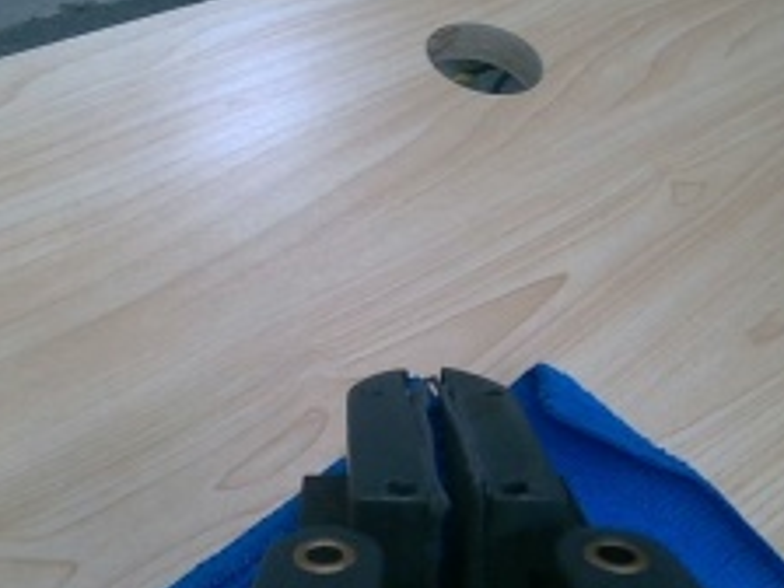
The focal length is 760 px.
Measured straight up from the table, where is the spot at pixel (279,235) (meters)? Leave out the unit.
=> 0.000
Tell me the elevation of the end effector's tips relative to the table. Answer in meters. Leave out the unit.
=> 0.079
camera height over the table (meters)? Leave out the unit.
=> 0.176
